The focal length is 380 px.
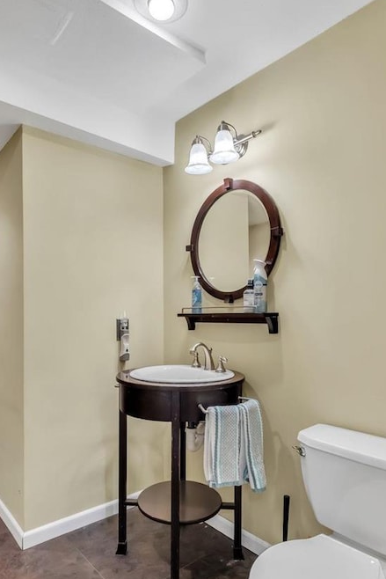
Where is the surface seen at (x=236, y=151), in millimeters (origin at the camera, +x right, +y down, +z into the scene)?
(225, -707, 2065)

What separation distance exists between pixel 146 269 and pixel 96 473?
1.28 metres

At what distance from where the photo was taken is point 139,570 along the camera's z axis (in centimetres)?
176

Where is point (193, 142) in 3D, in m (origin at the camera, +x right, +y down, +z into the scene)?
(0.00, -0.79, 2.14)

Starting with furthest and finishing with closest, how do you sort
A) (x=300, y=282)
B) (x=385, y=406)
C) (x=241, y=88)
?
(x=241, y=88) > (x=300, y=282) > (x=385, y=406)

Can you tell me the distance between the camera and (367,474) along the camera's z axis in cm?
131

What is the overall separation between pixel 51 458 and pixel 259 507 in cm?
114

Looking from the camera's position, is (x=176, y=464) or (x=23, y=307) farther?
(x=23, y=307)

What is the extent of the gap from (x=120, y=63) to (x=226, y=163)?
69 centimetres

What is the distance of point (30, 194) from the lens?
2.03 m

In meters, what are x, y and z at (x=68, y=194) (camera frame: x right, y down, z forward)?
(-0.70, -0.52, 2.18)

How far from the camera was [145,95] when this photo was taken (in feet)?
7.28

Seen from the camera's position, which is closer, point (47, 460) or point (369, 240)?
point (369, 240)

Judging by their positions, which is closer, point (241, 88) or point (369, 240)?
point (369, 240)

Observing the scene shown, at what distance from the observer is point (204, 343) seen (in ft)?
7.45

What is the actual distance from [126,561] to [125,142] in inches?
89.4

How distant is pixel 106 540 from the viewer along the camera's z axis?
6.49 feet

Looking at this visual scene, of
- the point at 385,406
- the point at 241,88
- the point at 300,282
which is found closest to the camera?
the point at 385,406

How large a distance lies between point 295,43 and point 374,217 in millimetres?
926

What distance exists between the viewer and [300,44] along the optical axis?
6.15ft

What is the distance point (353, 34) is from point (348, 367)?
1381 millimetres

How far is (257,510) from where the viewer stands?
1.92 metres

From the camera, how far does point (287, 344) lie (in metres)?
1.84
